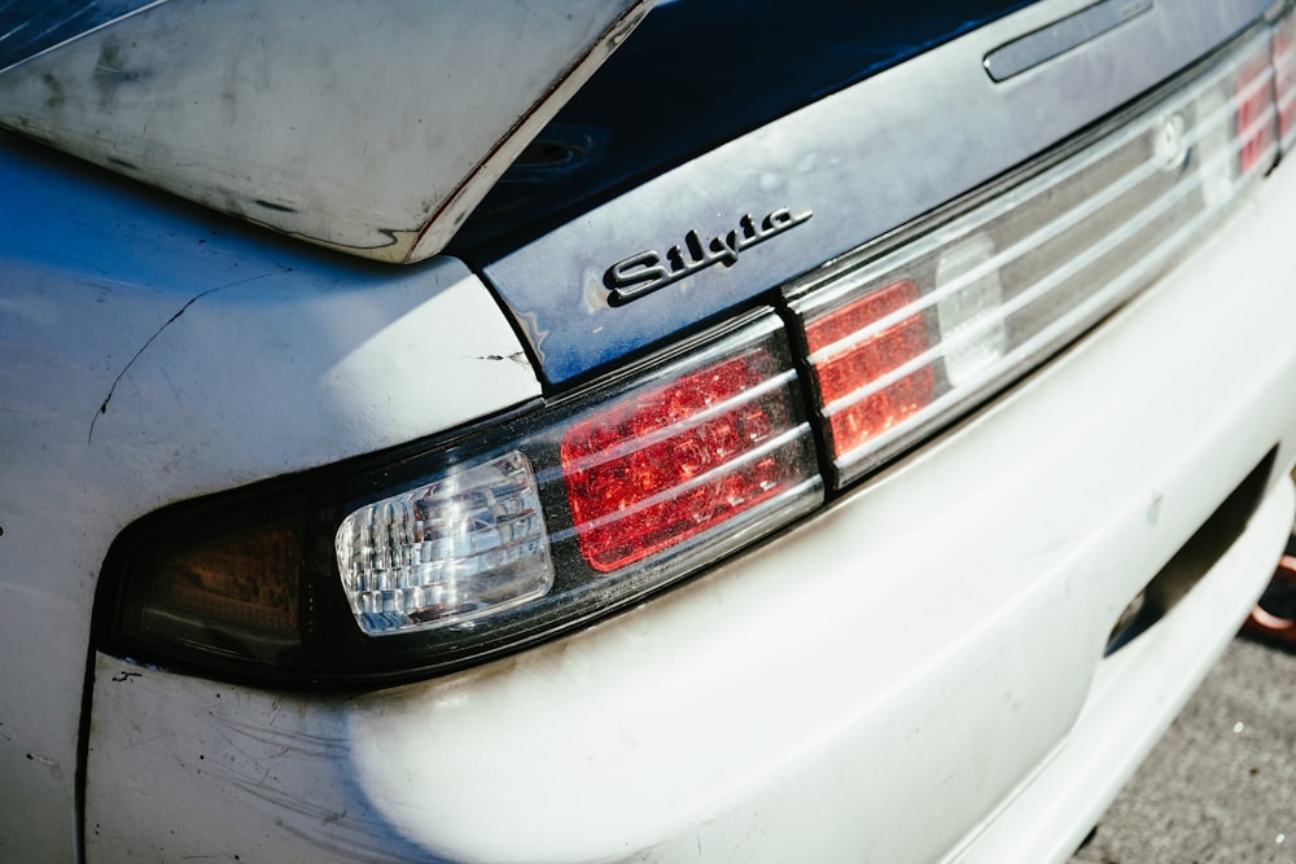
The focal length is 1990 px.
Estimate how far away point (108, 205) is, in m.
1.038
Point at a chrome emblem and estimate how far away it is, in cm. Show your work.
Location: (691, 257)
Endpoints: (608, 288), (813, 213)
Size in pixels = √((813 - 608)² + (288 - 213)²) = 218 px
Real size ≈ 11.5 cm
Distance = focal length · real size / size in pixels = 1990 · 11.5 / 218 = 105.0 cm
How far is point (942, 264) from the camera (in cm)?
114.9
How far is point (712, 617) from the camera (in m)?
1.050
